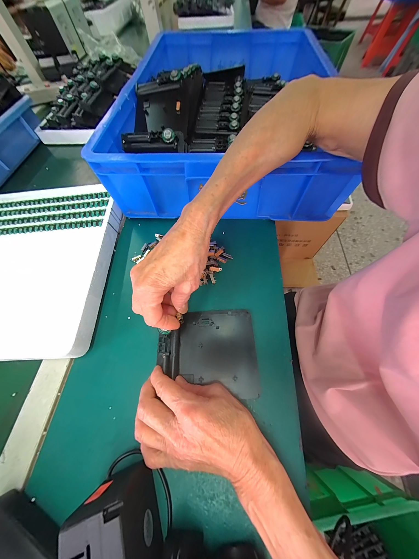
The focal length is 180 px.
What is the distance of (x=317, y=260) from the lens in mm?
1171

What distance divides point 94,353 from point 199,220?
23.6cm

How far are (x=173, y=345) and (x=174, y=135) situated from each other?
33.6 cm

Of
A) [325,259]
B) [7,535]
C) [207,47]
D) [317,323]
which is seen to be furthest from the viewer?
[325,259]

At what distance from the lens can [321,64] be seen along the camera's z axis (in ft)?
1.422

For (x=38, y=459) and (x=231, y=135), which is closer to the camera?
(x=38, y=459)

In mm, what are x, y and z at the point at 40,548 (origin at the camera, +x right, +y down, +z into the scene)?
(-149, 237, 155)

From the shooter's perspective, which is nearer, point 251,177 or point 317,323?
point 251,177

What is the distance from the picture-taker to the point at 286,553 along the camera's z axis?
135 mm

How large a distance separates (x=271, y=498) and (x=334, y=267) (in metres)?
1.287

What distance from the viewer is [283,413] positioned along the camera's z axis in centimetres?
21.0

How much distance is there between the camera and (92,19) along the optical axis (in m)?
0.968

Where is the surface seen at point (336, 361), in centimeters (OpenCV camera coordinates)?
(21.8, 14.0, 30.2)

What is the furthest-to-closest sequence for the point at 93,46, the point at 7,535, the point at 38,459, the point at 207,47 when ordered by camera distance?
the point at 93,46
the point at 207,47
the point at 38,459
the point at 7,535

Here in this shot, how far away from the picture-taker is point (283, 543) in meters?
0.137

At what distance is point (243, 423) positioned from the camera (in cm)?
17.2

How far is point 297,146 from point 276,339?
0.787 ft

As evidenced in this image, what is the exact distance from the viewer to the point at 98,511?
13.2 cm

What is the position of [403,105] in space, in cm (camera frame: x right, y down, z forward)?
(15.3, -13.7, 13.9)

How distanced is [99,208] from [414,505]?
3.247 feet

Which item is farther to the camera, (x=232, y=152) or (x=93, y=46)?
(x=93, y=46)

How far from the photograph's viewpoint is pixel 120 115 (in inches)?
12.43

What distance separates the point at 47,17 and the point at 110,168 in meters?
1.077
